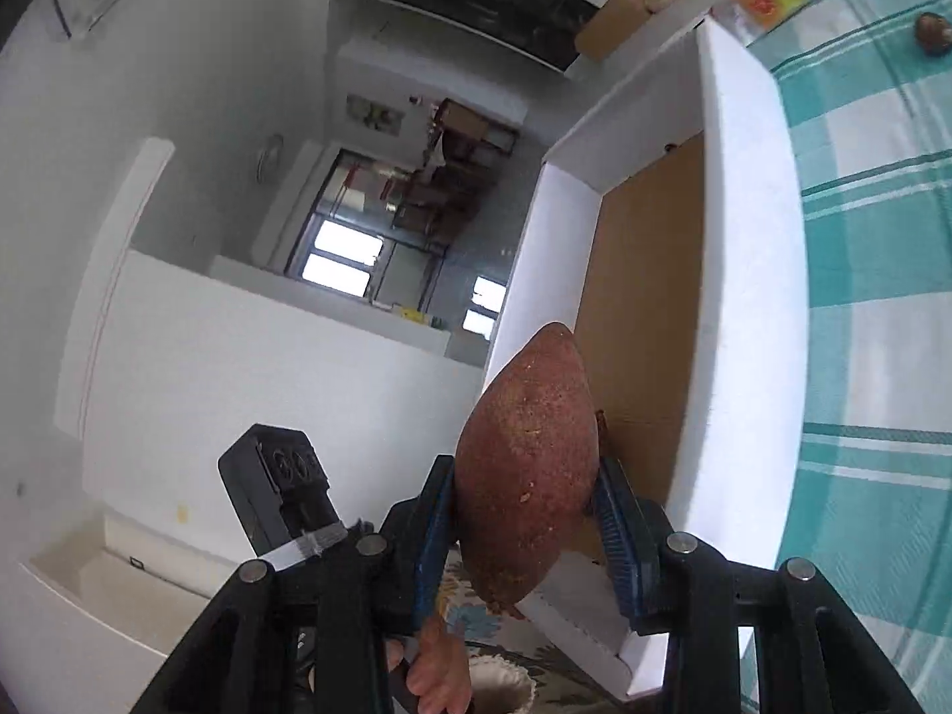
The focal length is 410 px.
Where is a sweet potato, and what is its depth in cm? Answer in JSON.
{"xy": [526, 454], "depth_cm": 9.3}
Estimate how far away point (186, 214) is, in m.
2.298
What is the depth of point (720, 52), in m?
0.218
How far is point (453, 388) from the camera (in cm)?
212.4
